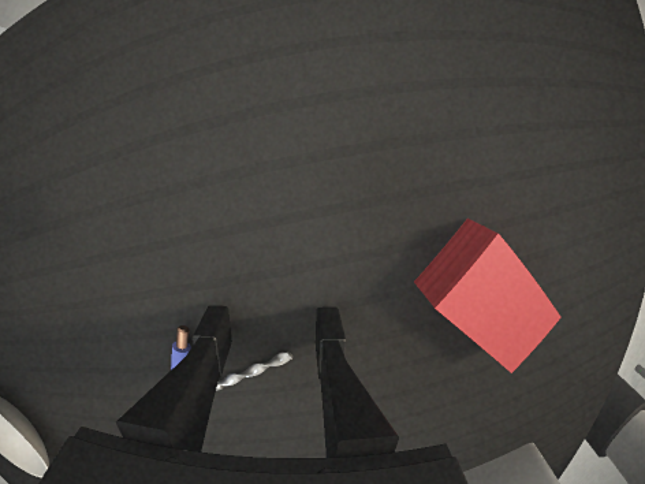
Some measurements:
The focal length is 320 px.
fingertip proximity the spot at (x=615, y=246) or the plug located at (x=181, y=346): The plug located at (x=181, y=346).
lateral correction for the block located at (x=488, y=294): Right.
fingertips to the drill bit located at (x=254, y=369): Left 0.9 cm, down 2.5 cm, back 0.0 cm.
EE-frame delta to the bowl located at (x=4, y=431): Left 26.5 cm, down 15.1 cm, back 0.6 cm.
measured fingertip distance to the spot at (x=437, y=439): 14.4 cm.
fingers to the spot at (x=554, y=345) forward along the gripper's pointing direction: 0.6 cm.
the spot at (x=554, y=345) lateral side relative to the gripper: Right.
